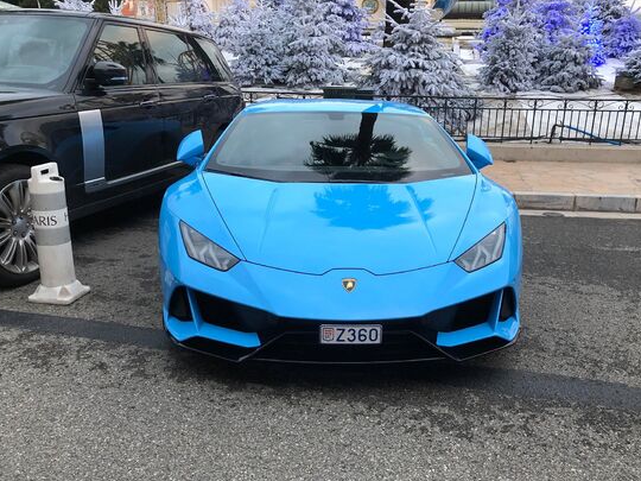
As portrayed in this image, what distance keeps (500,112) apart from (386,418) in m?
11.6

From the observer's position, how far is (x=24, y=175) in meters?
4.54

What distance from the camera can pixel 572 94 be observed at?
16620 millimetres

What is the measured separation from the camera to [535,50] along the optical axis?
17.3 meters

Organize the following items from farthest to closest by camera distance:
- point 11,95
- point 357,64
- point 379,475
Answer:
point 357,64 > point 11,95 > point 379,475

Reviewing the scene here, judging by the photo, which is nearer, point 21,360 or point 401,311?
point 401,311

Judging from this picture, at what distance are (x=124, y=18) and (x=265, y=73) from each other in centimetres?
1138

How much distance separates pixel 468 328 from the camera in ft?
10.1

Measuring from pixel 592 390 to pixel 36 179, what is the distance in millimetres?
3736

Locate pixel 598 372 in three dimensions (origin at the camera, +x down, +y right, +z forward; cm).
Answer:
(76, 160, 342)

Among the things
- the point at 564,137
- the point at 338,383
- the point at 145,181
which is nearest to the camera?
the point at 338,383

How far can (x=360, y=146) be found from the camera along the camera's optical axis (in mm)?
4273

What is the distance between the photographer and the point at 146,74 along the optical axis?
20.0 ft

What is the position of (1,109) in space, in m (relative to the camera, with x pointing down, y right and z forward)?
(-0.92, -2.24, 4.33)

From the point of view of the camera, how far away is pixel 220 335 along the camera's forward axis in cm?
303

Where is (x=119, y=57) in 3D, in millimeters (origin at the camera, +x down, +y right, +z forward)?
(-1707, -1877, 5715)

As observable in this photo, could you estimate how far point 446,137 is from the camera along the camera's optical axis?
4526 millimetres

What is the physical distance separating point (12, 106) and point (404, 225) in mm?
3032

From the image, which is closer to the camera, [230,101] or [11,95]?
[11,95]

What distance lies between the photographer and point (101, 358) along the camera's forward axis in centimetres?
354

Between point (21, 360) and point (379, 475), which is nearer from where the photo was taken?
point (379, 475)

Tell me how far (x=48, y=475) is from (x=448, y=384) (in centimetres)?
196

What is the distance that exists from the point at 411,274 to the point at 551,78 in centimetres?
1602
